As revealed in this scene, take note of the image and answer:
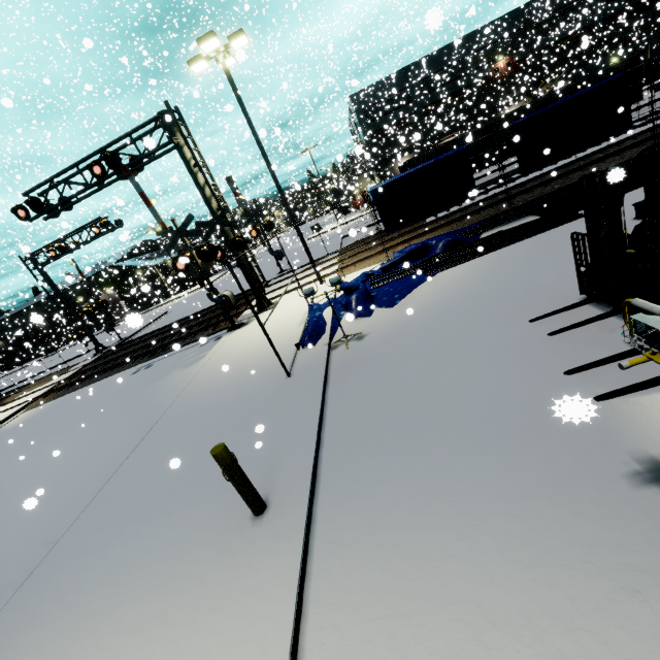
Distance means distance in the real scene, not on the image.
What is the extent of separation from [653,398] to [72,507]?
413 inches

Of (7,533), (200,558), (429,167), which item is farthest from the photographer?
(429,167)

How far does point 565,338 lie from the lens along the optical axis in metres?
5.32

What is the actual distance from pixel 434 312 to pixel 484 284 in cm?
159

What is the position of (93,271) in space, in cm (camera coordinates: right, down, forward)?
(-3810, -938, 5312)

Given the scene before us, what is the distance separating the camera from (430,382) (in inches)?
227

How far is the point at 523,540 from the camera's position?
10.0ft

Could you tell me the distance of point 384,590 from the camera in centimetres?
318

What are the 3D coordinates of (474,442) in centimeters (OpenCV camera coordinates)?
(186, 145, 424)

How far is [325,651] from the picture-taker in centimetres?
293

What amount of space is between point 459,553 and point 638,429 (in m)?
2.36

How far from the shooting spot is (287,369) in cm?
795

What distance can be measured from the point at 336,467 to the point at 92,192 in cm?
1665

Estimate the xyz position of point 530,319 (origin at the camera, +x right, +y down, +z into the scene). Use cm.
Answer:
(379, -20, 623)

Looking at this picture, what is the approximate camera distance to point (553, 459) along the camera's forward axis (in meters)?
3.63

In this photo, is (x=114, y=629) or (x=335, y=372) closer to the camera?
(x=114, y=629)

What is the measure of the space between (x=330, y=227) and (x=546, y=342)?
4316 cm

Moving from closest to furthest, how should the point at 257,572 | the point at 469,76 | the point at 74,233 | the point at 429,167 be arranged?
the point at 257,572 → the point at 429,167 → the point at 74,233 → the point at 469,76

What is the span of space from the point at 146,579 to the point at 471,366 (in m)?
5.66

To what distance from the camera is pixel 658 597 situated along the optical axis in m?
2.39

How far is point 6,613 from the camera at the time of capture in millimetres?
4812

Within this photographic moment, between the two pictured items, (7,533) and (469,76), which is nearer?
(7,533)
